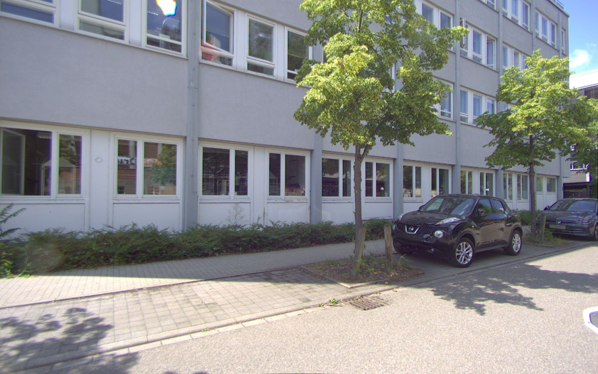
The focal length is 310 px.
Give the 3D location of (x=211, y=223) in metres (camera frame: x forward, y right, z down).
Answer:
(9.74, -2.85, 1.06)

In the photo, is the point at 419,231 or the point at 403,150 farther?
the point at 403,150

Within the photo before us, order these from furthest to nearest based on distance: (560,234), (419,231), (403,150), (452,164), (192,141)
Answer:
(452,164) → (403,150) → (560,234) → (192,141) → (419,231)

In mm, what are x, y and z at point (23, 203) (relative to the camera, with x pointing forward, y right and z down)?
(7351, -6658, 318)

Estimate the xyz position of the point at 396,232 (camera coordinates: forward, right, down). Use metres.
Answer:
(7.23, 2.26, 0.98)

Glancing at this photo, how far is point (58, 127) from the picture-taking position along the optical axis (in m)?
7.72

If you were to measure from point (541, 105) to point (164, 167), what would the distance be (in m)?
12.6

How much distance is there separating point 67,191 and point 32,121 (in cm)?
230

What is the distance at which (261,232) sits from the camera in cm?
833

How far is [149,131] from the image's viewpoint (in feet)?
29.0

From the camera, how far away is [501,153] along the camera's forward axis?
10886mm

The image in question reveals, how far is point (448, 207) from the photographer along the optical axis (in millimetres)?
8769

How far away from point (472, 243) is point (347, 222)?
4.45 m

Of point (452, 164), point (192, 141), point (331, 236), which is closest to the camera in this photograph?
point (192, 141)

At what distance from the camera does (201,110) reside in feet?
31.1

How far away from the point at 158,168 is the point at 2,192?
3685mm

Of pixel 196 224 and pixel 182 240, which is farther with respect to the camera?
pixel 196 224

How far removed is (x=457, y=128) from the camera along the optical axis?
55.1 ft

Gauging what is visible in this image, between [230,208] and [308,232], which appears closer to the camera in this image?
[308,232]

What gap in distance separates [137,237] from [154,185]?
2581 millimetres

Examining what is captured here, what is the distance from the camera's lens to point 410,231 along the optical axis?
7.02 meters

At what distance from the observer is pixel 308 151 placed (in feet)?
38.9

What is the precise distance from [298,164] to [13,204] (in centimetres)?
859
